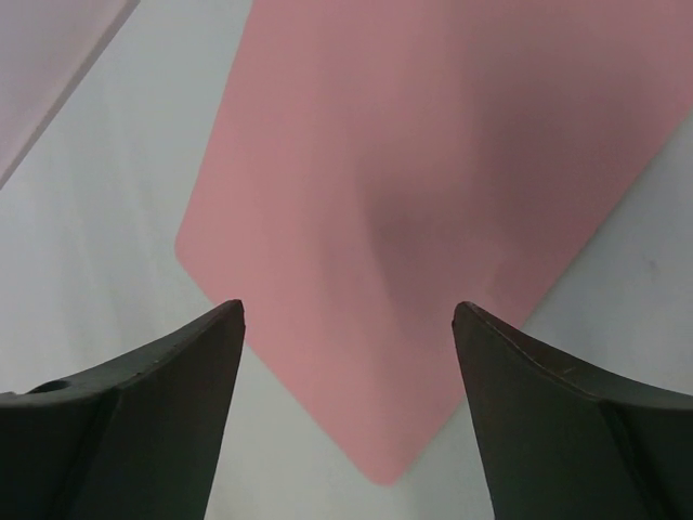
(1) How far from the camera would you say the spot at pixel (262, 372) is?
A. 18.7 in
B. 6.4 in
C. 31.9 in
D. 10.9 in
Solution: D
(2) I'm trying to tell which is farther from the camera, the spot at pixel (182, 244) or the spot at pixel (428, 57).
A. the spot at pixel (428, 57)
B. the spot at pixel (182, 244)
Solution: B
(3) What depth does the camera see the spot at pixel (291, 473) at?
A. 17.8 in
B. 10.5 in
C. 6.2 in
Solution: B
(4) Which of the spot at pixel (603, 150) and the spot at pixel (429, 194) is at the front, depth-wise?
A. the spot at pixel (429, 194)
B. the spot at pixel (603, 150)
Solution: B
